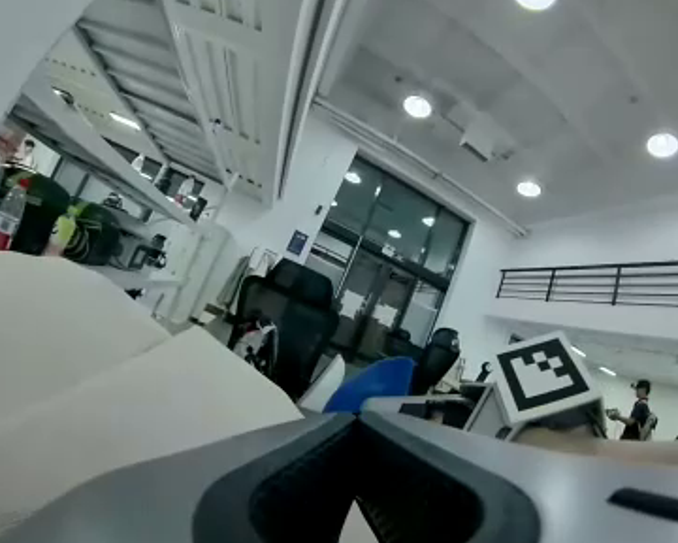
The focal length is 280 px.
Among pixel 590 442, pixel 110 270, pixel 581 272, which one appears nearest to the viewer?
pixel 590 442

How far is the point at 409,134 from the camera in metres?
5.822

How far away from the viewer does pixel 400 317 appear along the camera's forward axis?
622.7cm

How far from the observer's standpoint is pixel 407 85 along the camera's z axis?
5.116 metres

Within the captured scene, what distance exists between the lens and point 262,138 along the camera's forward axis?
2897mm

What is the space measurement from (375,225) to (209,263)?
3.533 m

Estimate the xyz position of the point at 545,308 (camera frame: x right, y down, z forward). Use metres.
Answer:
(4.274, 0.760, 5.069)

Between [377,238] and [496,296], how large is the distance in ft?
10.797

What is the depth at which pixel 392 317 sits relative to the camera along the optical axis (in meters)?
6.181

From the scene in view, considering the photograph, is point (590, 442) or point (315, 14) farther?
point (315, 14)

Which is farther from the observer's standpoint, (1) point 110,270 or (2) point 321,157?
(2) point 321,157

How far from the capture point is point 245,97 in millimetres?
2681

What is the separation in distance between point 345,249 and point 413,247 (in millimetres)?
1609

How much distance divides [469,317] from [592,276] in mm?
2785

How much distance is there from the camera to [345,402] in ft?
0.903

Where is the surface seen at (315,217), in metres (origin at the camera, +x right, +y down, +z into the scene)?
(-0.477, -1.083, 5.658)

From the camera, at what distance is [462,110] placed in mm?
4877

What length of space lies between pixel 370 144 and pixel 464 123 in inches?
80.06

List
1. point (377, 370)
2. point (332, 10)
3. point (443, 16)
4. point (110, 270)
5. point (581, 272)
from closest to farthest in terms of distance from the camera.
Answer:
point (377, 370)
point (110, 270)
point (332, 10)
point (443, 16)
point (581, 272)

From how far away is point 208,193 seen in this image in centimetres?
525.3

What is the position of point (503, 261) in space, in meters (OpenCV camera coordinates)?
(4.149, -0.271, 6.532)

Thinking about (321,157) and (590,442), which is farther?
(321,157)

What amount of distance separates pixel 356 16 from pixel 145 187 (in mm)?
4229
